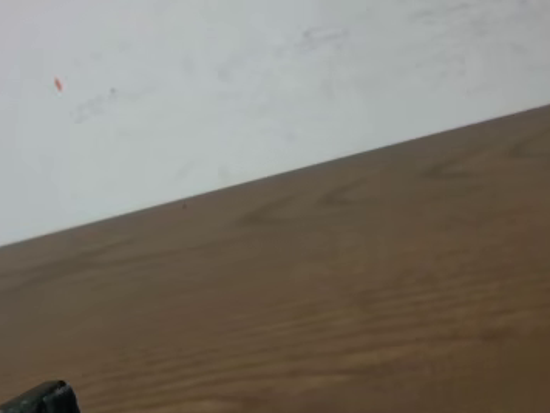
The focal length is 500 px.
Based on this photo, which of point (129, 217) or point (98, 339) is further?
point (129, 217)

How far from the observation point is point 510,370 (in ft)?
0.933

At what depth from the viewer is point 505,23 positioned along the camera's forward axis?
570 millimetres

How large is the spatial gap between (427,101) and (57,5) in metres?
0.419

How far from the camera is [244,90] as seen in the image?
0.589 m

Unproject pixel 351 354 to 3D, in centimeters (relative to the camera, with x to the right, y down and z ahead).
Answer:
(5.2, 10.0, 33.3)

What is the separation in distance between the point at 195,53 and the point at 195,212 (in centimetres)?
17.9

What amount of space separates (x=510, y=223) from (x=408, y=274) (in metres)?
0.106

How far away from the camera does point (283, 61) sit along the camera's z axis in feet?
1.893

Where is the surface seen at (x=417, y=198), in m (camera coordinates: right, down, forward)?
(0.143, -0.008, 0.490)

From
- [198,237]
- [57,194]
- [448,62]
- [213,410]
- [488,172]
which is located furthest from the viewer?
[57,194]

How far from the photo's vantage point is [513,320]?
12.49 inches

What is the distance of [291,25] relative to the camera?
560mm

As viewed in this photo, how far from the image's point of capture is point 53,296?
51.7 centimetres

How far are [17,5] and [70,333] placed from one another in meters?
0.336

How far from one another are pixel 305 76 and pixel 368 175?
0.446 ft

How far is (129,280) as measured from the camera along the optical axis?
0.504 meters

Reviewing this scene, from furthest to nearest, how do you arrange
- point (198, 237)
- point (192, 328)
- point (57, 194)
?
point (57, 194)
point (198, 237)
point (192, 328)

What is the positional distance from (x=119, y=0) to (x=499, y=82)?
444mm

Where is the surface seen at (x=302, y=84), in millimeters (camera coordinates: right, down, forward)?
(33, -141, 589)

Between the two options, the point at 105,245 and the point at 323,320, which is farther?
the point at 105,245

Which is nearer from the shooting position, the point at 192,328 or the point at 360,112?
the point at 192,328

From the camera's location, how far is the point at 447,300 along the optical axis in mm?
352
